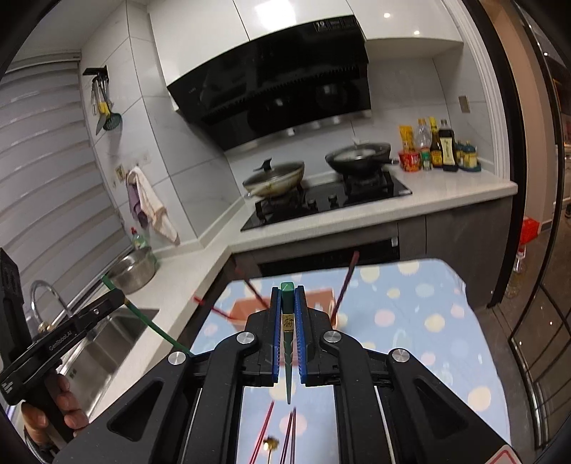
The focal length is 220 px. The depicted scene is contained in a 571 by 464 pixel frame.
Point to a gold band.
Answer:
(288, 322)

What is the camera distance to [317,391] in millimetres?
326

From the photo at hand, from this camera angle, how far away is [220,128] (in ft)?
3.50

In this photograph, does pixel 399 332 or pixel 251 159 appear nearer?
pixel 399 332

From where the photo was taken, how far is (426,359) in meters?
0.30

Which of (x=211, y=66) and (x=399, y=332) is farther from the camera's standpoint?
(x=211, y=66)

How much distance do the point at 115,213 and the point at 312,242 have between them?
1039mm

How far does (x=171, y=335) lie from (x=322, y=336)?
0.58 metres

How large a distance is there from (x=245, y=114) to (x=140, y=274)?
3.039 feet

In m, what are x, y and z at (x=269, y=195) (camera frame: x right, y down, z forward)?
(-0.081, -0.206, 1.004)

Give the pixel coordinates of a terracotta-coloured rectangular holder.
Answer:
(246, 307)

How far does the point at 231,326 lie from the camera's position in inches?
21.40

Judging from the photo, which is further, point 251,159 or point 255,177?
point 251,159

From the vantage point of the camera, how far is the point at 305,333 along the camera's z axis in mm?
83

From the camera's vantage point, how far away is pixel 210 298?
0.71 m

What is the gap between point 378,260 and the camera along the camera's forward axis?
0.83 metres

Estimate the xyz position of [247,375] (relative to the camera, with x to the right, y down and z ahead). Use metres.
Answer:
(-0.014, 0.046, 0.065)

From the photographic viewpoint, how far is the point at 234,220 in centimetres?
116.8

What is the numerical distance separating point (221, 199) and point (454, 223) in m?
1.15
